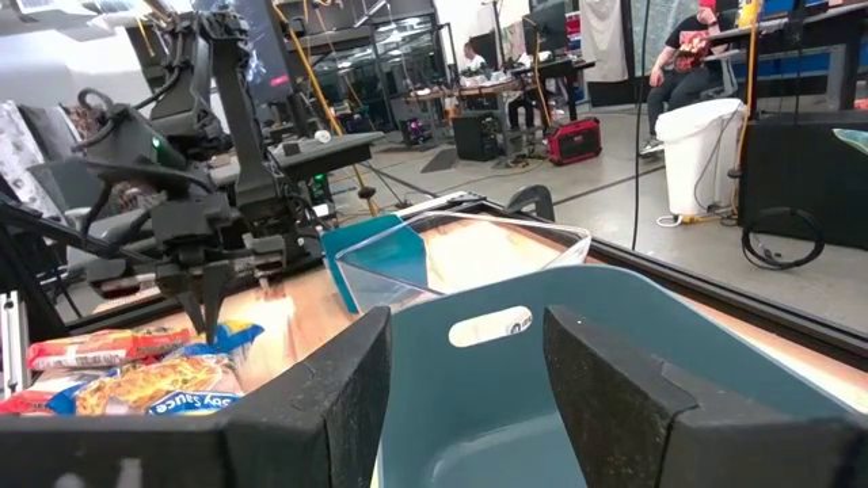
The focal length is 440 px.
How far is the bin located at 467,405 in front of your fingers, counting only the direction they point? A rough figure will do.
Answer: 17 cm.
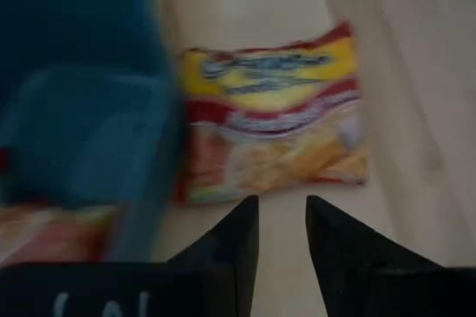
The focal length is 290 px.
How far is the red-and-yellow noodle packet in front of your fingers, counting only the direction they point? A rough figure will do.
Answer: 11 cm.
